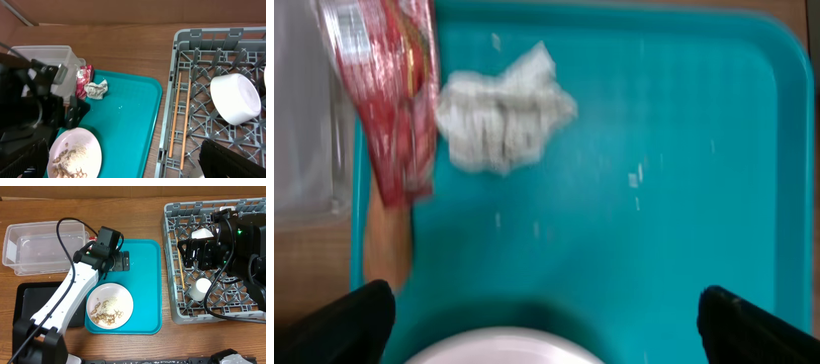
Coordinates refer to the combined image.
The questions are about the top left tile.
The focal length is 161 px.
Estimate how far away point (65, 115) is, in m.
0.34
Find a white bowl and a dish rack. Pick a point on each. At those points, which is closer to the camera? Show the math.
White bowl: pixel (236, 99), depth ~ 32.4 cm
Dish rack: pixel (223, 34), depth ~ 44.0 cm
Depths: 32.4 < 44.0
Closer to the camera: white bowl
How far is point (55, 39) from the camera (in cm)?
76.7
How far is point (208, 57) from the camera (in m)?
0.48
